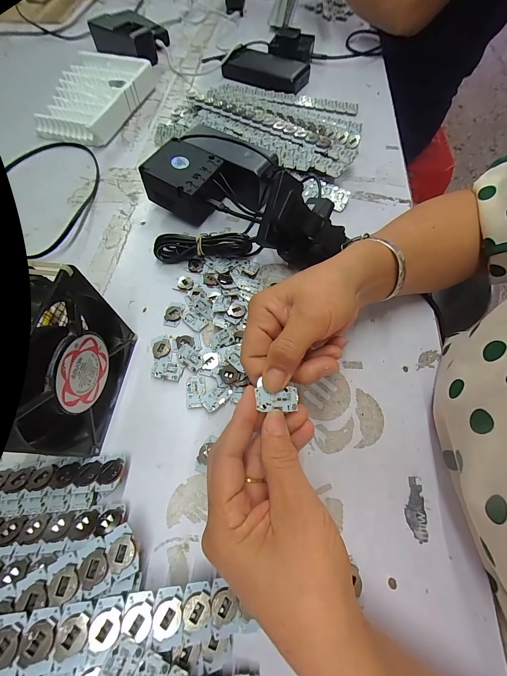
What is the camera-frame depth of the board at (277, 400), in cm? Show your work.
Edges: (255, 400), (298, 400)
Physical size across the line of sight ≈ 2.9 cm
Size in the image = 298 - 255 = 43 px
Focal length ≈ 270 px
Distance = focal length × physical size / size in the image = 270 × 2.9 / 43 = 18.2 cm
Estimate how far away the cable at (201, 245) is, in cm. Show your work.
Edges: (153, 252), (261, 248)
Physical size across the line of sight ≈ 12.6 cm
Size in the image = √((261 - 153)² + (252 - 248)²) = 108 px
Distance = focal length × physical size / size in the image = 270 × 12.6 / 108 = 31.5 cm
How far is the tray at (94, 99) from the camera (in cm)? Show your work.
Edges: (127, 56), (56, 140)
Physical size across the line of sight ≈ 19.1 cm
Size in the image = √((127 - 56)² + (140 - 56)²) = 110 px
Distance = focal length × physical size / size in the image = 270 × 19.1 / 110 = 46.9 cm
